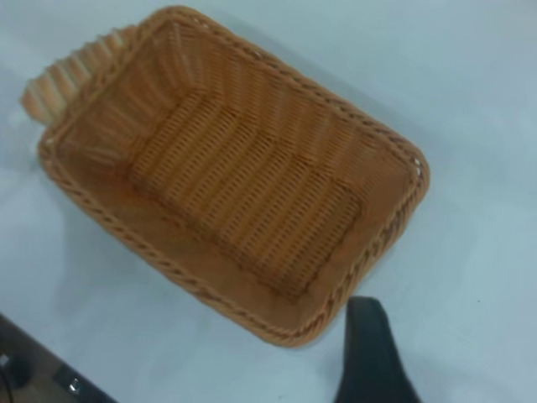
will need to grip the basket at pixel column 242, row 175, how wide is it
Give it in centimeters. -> around 21.3 centimeters
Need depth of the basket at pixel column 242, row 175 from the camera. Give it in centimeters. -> around 50.9 centimeters
